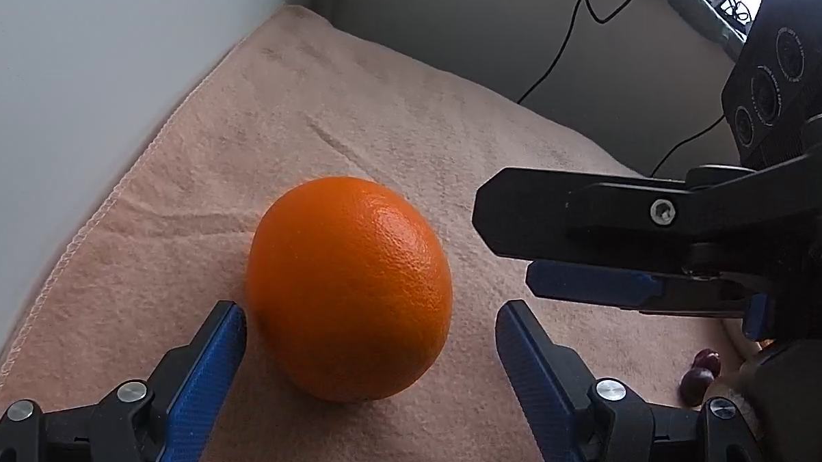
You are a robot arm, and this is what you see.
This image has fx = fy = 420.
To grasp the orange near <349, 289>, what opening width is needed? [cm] Probably around 5.9 centimetres.
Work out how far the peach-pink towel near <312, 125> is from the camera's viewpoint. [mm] It's about 223 millimetres away.
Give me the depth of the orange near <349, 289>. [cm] Close to 10.3 centimetres.
